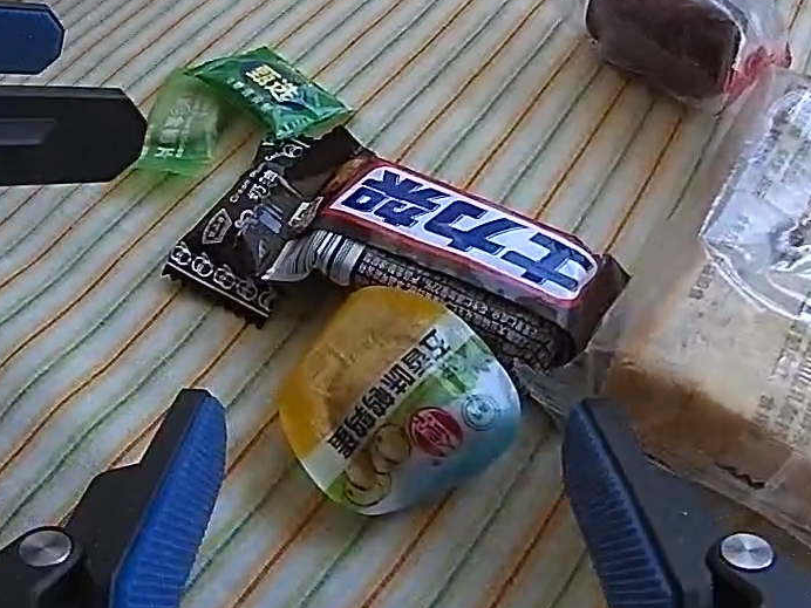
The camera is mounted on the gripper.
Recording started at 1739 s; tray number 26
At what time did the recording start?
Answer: 1739 s
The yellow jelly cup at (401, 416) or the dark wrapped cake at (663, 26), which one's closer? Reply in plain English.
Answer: I'd say the yellow jelly cup.
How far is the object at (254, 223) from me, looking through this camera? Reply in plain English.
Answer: Maybe 157 mm.
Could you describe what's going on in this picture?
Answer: Several packaged snacks are lying on a striped surface, some of them overlapping in the middle. Black and blue gripper fingers reach in from the bottom corners, and more dark and blue parts show at the upper left.
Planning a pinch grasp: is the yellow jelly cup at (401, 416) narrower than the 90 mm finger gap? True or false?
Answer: True.
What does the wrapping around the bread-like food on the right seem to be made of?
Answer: Clear plastic
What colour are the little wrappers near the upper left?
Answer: They are green.
